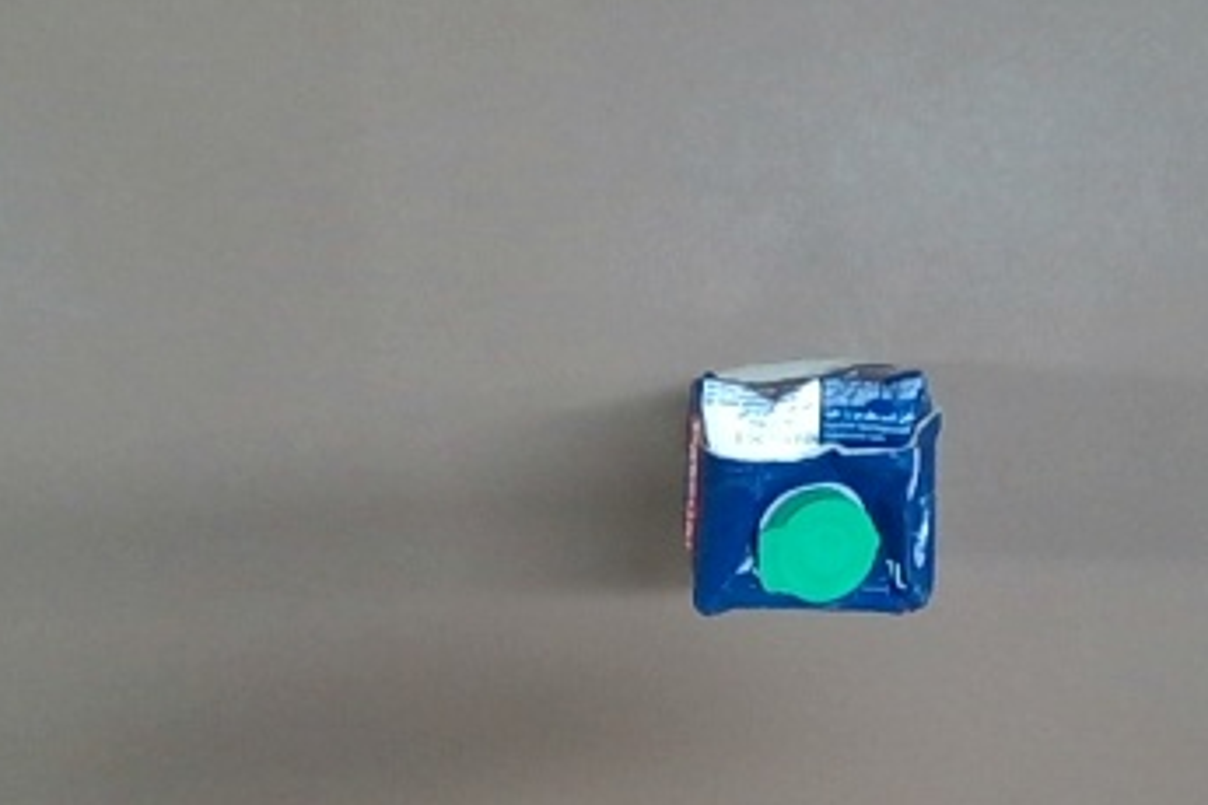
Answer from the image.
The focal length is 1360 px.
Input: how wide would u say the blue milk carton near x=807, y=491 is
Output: about 71 millimeters
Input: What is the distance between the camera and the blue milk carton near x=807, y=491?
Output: about 380 millimeters
